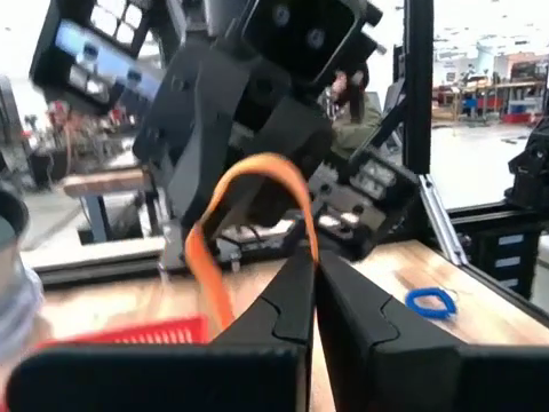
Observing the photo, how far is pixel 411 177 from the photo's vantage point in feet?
0.60

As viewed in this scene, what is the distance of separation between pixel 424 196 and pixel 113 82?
52.4cm

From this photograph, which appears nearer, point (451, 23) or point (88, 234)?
point (88, 234)

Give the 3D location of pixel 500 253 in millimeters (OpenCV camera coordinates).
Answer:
(400, 84, 647)

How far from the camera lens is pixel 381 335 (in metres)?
0.06

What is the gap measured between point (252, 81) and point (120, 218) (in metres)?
1.84

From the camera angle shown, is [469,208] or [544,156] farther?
[469,208]

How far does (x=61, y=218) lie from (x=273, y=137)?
331.1cm

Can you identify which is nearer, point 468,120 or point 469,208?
point 469,208

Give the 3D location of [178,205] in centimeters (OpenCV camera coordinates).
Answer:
(-2.9, 0.0, 11.2)

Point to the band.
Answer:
(205, 266)

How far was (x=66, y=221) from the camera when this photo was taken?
9.588 feet

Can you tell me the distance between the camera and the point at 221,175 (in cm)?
11.5

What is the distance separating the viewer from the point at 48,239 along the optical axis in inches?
104.92

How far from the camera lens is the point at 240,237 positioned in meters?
0.64

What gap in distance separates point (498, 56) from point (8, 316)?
16.951 ft

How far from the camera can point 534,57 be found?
4.33m

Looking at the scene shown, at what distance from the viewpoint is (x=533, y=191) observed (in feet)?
2.11
